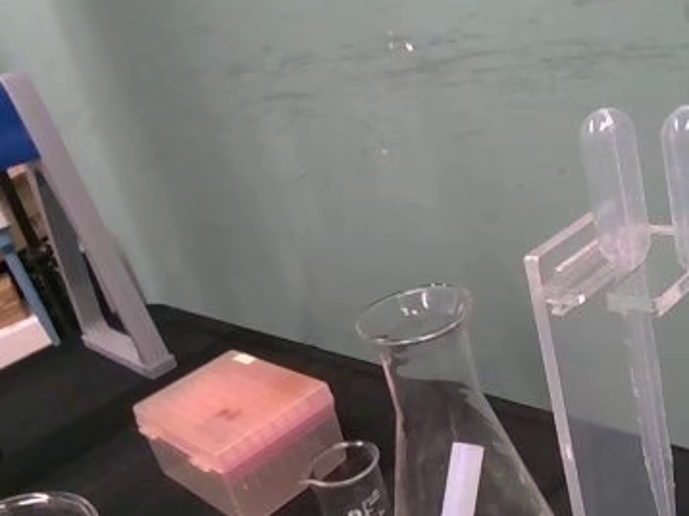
**Estimate depth: point column 306, row 318.**
122.3 centimeters

**Estimate depth: point column 414, row 12.**
77.2 centimeters

**Estimate depth: point column 305, row 143.**
101.6 centimeters

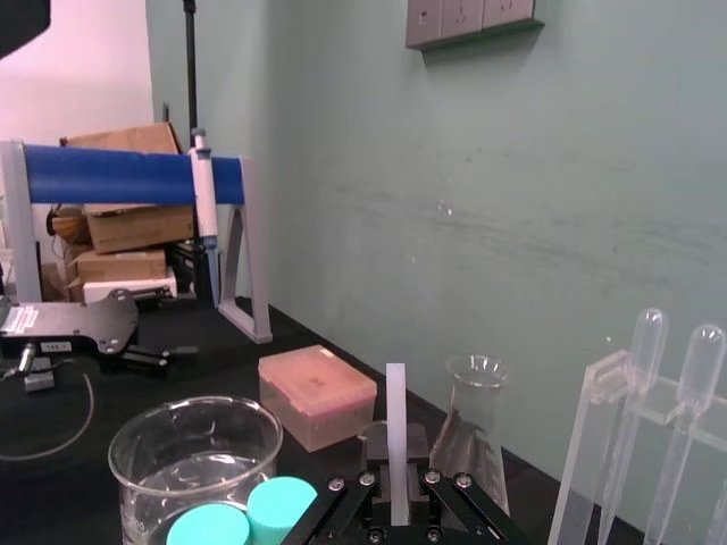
**Estimate depth: point column 466, row 409.**
30.1 centimeters

**Estimate depth: point column 448, row 466.**
31.2 centimeters

**Estimate depth: point column 327, row 218.**
116.2 centimeters

